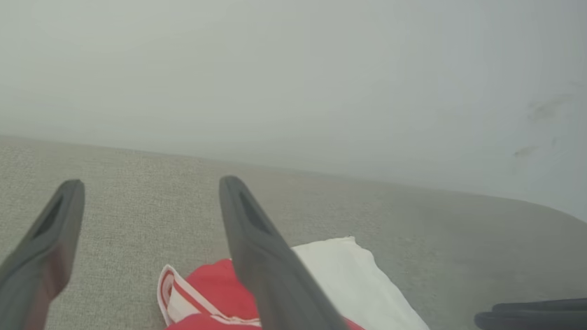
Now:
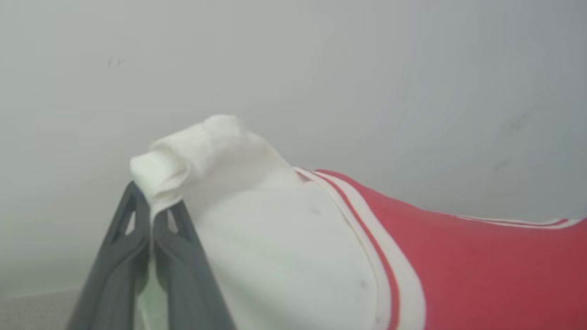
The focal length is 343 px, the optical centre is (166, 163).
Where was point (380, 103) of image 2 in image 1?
[392, 22]
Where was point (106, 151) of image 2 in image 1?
[127, 27]
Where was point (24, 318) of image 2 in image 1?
[29, 144]
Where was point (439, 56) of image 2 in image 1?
out of view
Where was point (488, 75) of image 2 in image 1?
[499, 14]
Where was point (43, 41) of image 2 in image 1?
out of view
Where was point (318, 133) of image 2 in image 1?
[329, 44]
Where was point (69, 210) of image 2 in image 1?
[82, 86]
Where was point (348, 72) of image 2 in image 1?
out of view
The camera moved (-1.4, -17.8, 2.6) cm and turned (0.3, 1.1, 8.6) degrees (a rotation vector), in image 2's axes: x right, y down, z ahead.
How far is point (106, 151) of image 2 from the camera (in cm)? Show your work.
In image 1: (127, 27)
Lens distortion: small
With the camera's turn undone = (127, 27) rotated by (-0.3, -1.1, -8.6) degrees = (101, 37)
Parallax in y = 37 - 151 = -114 px
Pixels from centre = 37 - 163 = -126 px
Depth = (focal length * move down - pixels from centre * move ahead) / parallax = (343 * (-17.8) - (-126) * 2.6) / (-114) = (-6105.4 - (-327.6)) / (-114) = -5777.8 / (-114) = 50.7 cm
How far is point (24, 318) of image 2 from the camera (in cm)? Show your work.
In image 1: (29, 144)
Lens distortion: small
With the camera's turn undone = (29, 144) rotated by (-0.3, -1.1, -8.6) degrees = (20, 167)
Parallax in y = 167 - 318 = -151 px
Pixels from centre = 167 - 163 = 4 px
Depth = (focal length * move down - pixels from centre * move ahead) / parallax = (343 * (-17.8) - 4 * 2.6) / (-151) = (-6105.4 - 10.4) / (-151) = -6115.8 / (-151) = 40.5 cm
